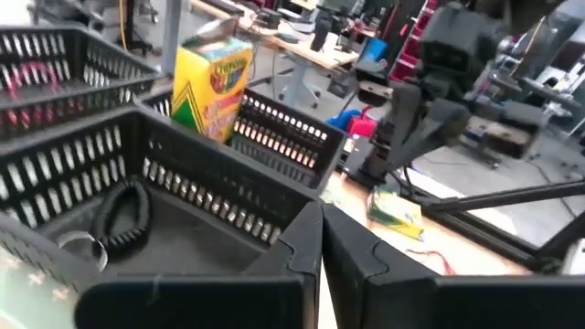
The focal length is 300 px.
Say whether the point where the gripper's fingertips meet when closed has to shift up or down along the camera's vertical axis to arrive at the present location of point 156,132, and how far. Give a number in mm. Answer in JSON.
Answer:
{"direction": "up", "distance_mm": 44}

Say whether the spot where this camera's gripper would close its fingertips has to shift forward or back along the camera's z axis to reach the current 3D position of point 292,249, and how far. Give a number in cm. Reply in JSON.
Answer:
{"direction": "back", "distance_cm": 4.0}

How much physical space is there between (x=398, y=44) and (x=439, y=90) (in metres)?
3.80

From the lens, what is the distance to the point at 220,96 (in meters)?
0.25

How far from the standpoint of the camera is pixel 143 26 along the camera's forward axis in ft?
8.90

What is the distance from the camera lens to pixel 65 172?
0.569ft

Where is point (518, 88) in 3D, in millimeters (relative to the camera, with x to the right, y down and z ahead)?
(2465, -871, 3224)

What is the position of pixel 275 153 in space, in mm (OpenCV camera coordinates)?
(-20, -14, 314)

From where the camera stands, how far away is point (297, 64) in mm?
2175

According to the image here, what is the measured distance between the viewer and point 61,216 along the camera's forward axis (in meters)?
0.18

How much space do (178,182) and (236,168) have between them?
0.170 ft

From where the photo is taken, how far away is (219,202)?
21.9 cm

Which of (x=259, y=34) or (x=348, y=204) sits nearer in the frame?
(x=348, y=204)

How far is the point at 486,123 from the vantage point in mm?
272

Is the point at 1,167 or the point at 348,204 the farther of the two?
the point at 348,204

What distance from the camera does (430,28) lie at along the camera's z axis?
0.26 meters

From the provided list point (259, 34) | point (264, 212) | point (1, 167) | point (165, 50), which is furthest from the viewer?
point (165, 50)

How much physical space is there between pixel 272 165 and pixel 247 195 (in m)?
0.10

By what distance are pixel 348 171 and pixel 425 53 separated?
353 millimetres

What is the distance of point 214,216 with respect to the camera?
221 mm

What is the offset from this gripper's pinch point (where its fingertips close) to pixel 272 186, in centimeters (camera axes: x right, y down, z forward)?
(-2.5, -0.6, 8.9)

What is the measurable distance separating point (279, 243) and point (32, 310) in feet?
0.49

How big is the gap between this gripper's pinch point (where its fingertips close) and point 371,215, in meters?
0.45

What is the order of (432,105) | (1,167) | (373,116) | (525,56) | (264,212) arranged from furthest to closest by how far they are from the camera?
(525,56), (373,116), (432,105), (264,212), (1,167)

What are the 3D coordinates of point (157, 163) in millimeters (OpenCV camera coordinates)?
(-103, -3, 222)

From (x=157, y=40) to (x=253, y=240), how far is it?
330.6 cm

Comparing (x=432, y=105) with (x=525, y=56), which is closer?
(x=432, y=105)
